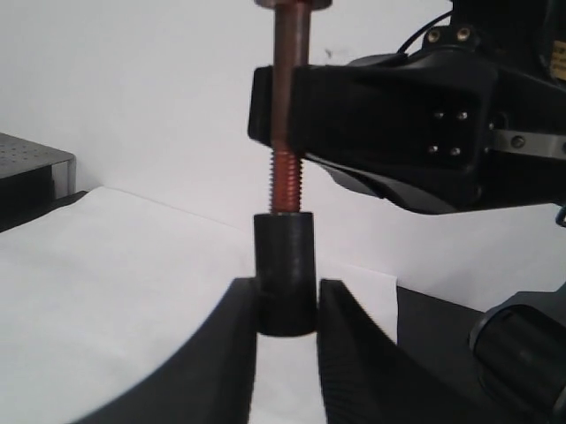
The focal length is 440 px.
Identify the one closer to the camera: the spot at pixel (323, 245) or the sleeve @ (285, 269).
The sleeve @ (285, 269)
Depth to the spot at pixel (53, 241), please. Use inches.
About 24.3 in
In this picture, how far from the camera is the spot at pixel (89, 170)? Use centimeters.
About 78.0 cm
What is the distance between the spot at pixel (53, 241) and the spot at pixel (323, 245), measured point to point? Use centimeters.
About 39.9 cm
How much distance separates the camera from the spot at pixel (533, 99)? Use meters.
About 0.152 m
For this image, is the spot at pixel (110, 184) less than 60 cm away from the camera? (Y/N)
N
